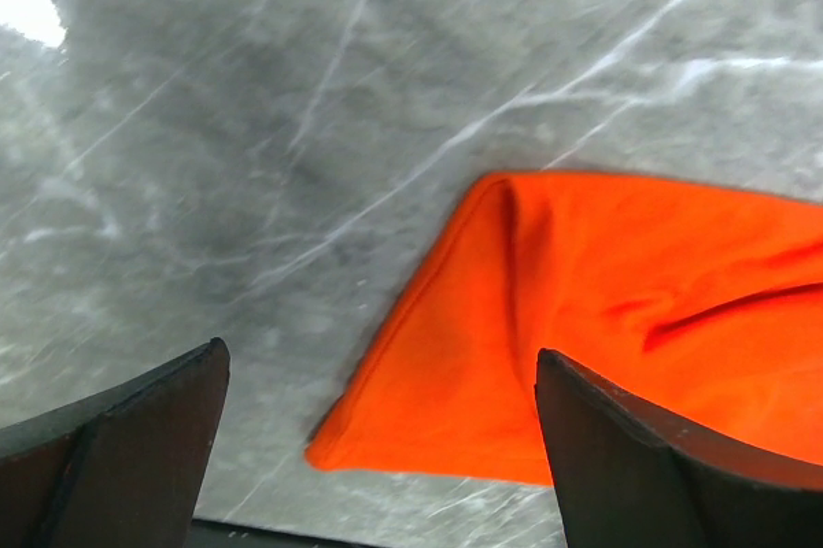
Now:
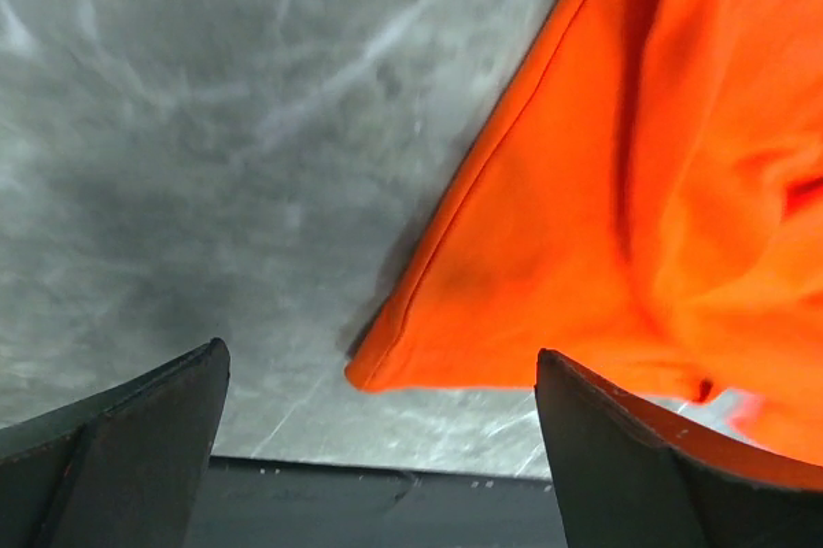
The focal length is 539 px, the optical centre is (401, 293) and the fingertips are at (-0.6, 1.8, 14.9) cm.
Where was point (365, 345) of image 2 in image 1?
[322, 432]
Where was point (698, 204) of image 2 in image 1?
[574, 339]
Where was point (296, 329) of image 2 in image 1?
[269, 417]
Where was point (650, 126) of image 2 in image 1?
[524, 288]
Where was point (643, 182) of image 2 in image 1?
[524, 324]
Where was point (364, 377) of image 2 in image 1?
[320, 457]
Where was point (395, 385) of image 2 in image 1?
[346, 466]
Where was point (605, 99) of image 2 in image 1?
[494, 267]
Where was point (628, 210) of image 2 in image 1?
[518, 341]
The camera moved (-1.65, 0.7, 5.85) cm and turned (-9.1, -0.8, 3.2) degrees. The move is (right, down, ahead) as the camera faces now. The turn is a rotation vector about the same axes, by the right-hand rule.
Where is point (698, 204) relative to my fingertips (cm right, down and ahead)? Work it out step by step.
Match in image 1: (574, 339)
Lens distortion: small
Corrected for the turn = (574, 339) rotated by (9.1, 0.8, -3.2) degrees = (582, 243)
Disparity in x = 582 - 698 = -116 px
Pixels from centre = 582 - 401 = 181 px
Depth = (focal length * move right - pixels from centre * move ahead) / disparity = (539 * (-1.65) - 181 * 5.85) / (-116) = (-889.35 - 1058.85) / (-116) = -1948.2 / (-116) = 16.8 cm
Right of the camera = (x - centre x) * depth / focal length = (698 - 401) * 16.8 / 539 = 9.3 cm
Down from the camera = (y - centre y) * depth / focal length = (204 - 293) * 16.8 / 539 = -2.8 cm
Offset = (right, down, depth) - fingertips = (9.3, -2.8, 16.8) - (-0.6, 1.8, 14.9) = (9.9, -4.6, 1.9) cm
If I closed now, would that point be between the fingertips? no
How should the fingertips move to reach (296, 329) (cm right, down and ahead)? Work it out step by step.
Match in image 1: (269, 417)
Lens distortion: small, but the shift is too small to rely on once the turn is undone
Depth by eye: about 16.5 cm
Right of the camera = (x - centre x) * depth / focal length = (296 - 401) * 16.5 / 539 = -3.2 cm
Down from the camera = (y - centre y) * depth / focal length = (329 - 293) * 16.5 / 539 = 1.1 cm
Offset = (right, down, depth) - fingertips = (-3.2, 1.1, 16.5) - (-0.6, 1.8, 14.9) = (-2.6, -0.7, 1.6) cm
If I closed now, would that point be between the fingertips? maybe
